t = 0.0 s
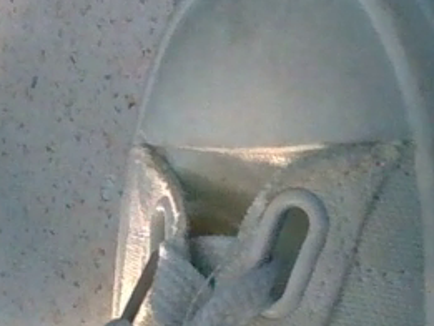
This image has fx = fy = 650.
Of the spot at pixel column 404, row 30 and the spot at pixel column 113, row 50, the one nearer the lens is the spot at pixel column 404, row 30.
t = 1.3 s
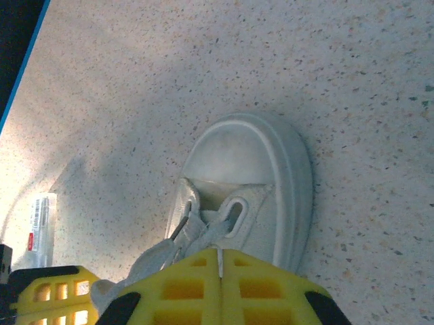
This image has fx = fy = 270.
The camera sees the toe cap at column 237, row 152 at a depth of 15.7 cm.
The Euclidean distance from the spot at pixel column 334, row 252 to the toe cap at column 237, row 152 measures 8.9 cm.
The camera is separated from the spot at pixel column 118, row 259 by 28.1 cm.
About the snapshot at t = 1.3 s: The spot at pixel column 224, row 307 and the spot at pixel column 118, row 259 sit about 25.7 cm from each other.
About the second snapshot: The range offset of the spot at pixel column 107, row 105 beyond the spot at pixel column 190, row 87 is 7.6 cm.
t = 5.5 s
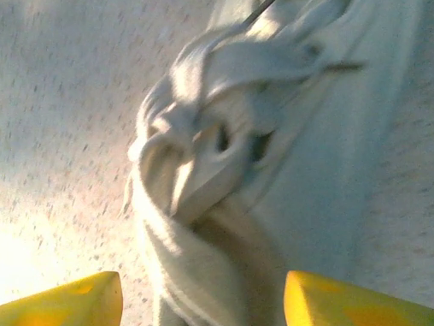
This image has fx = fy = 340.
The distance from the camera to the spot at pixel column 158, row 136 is 10.9 cm.
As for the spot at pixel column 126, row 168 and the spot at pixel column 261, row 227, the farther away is the spot at pixel column 126, row 168.
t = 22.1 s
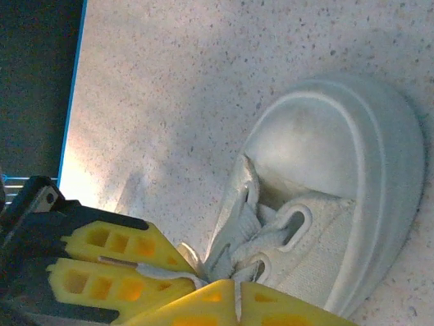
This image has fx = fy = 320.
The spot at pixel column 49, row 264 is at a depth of 14.3 cm.
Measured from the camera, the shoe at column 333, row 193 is 12.6 cm away.
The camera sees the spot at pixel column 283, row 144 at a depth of 14.5 cm.
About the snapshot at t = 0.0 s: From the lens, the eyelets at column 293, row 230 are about 11.9 cm away.
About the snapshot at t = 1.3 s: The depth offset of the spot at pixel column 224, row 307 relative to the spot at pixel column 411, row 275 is -8.7 cm.
